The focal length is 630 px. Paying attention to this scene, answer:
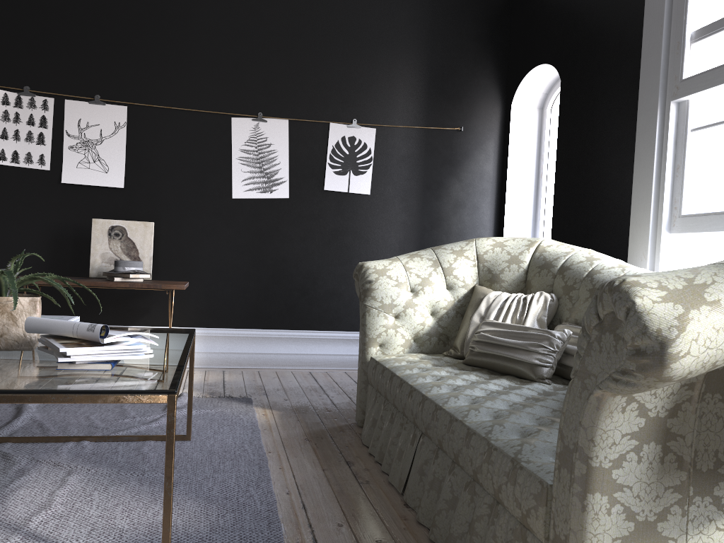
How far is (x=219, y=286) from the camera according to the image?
17.0 feet

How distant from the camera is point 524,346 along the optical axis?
2811 millimetres

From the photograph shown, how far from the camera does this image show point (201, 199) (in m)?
5.11

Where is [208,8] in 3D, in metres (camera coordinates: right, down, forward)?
(-1.23, -2.22, 5.05)

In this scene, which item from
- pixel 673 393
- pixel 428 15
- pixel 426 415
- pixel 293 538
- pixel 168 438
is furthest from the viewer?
pixel 428 15

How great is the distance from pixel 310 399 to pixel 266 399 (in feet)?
0.97

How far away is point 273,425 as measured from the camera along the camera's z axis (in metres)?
3.49

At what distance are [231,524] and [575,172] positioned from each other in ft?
11.4

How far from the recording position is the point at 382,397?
3.18 m

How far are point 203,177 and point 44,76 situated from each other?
54.9 inches

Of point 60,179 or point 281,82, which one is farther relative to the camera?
point 281,82

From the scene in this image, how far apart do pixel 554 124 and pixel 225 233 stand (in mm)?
2999

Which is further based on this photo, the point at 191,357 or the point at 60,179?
the point at 60,179

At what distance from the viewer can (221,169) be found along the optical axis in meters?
5.13

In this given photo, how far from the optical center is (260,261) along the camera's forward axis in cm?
524

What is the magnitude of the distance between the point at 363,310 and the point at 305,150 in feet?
7.15

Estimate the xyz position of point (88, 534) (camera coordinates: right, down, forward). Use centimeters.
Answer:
(-89, 82, 205)

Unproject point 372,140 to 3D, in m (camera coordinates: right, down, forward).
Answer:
(0.09, -1.23, 5.38)

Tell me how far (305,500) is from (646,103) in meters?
2.86

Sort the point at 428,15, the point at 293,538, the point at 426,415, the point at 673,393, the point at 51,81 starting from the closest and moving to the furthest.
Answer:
the point at 673,393, the point at 293,538, the point at 426,415, the point at 51,81, the point at 428,15

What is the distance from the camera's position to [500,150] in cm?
566

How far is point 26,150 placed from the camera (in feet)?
15.7

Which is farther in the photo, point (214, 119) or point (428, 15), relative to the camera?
point (428, 15)
